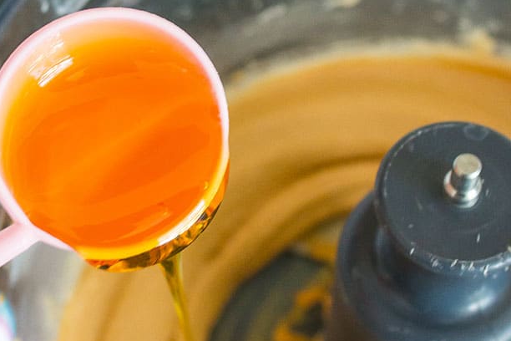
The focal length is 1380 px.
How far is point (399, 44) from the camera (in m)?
0.43
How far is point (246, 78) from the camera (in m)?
0.42
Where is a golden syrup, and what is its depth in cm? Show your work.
Pixel: (117, 146)
Endpoints: (98, 28), (139, 267)
Apparent size = √((139 − 98)² + (267 − 28)²) = 242 px
True size ≈ 5.7 cm
Distance = focal length × true size ÷ apparent size = 1380 × 5.7 ÷ 242 = 32.5 cm
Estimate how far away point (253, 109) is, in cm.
42.1
